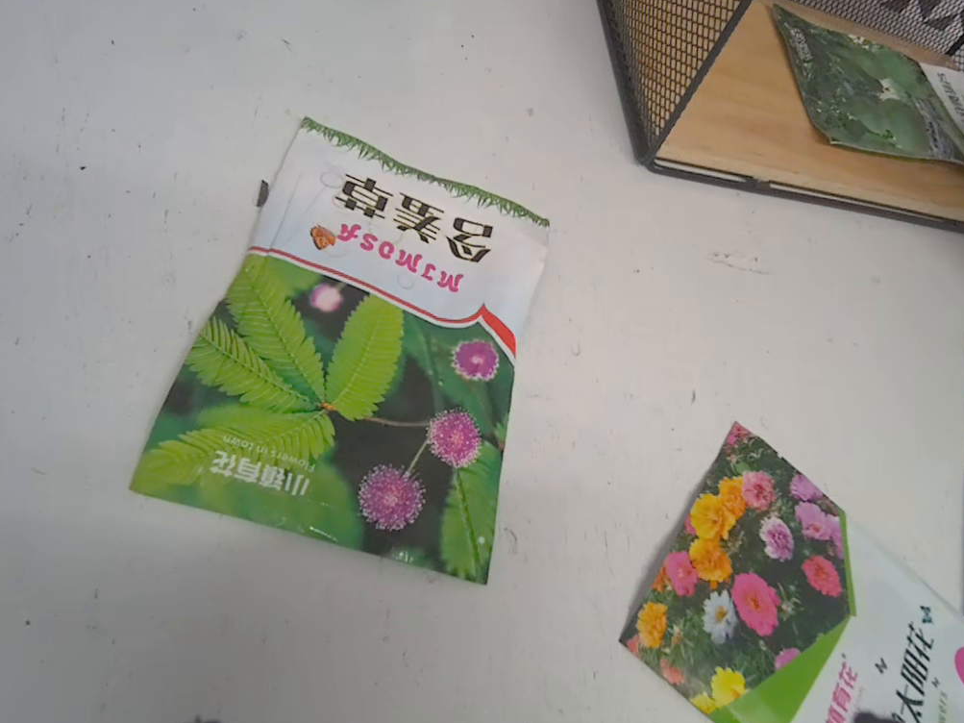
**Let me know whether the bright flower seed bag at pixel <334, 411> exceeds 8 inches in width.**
No.

